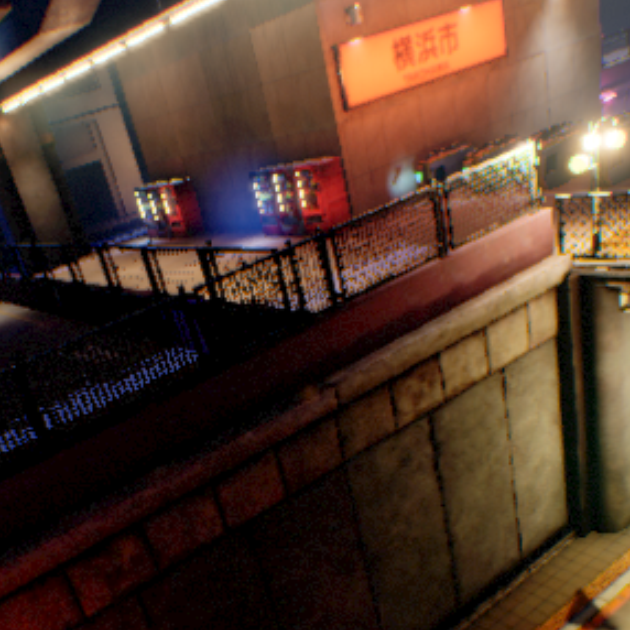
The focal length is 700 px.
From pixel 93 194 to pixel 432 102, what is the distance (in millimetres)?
27723

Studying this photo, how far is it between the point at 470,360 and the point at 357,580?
4448 mm

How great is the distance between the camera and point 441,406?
42.4 ft

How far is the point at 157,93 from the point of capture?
27914mm

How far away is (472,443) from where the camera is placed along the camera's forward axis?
13.6 meters

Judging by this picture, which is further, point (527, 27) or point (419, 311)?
point (527, 27)

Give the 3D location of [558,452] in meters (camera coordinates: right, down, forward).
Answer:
(5.12, 3.06, 15.45)

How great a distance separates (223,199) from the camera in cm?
2700

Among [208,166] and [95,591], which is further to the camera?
[208,166]

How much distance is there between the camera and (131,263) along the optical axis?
26452mm

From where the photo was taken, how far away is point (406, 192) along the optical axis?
76.4 feet

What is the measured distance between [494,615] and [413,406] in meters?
5.21

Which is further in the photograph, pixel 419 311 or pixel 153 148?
pixel 153 148

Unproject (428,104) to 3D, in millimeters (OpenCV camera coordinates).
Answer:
(3204, -5961, 23488)

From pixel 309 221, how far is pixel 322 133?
2.41 meters

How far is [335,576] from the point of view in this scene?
11.7 metres

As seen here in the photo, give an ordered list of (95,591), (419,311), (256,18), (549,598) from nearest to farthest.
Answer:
(95,591) < (419,311) < (549,598) < (256,18)

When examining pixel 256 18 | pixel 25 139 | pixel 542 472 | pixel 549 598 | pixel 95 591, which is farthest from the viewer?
pixel 25 139

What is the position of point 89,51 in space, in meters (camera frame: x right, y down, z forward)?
(-6.07, -6.69, 19.78)

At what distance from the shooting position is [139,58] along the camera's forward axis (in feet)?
91.8

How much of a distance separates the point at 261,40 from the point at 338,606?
1684cm

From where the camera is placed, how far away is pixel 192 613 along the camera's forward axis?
9.89 metres

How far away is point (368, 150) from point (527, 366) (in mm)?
9963
